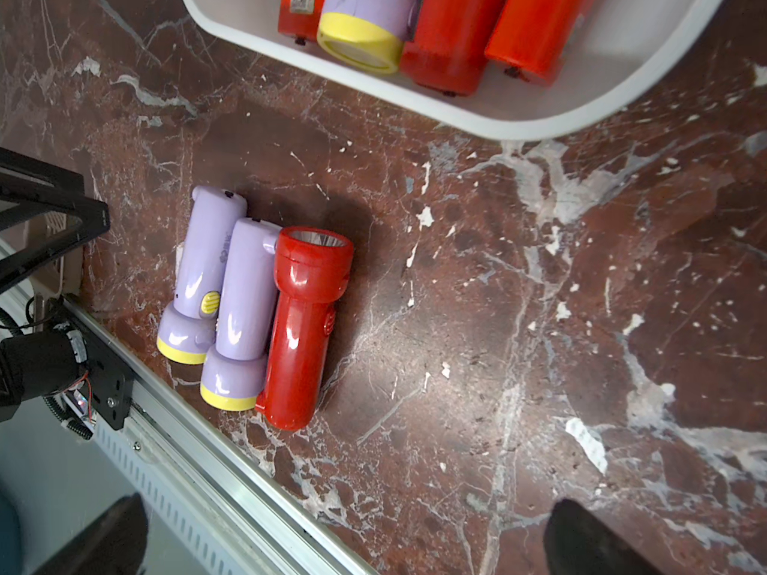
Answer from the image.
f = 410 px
Sliding the red flashlight located at (313, 253) straight sideways in the image until it meets the lilac flashlight located at (185, 337), which direction would it travel: right or left?
a) right
b) left
b)
Relative to the gripper, which way, right or left in the camera view, is the lilac flashlight located at (185, 337)'s sideways misalignment?
a) left
b) right
a)
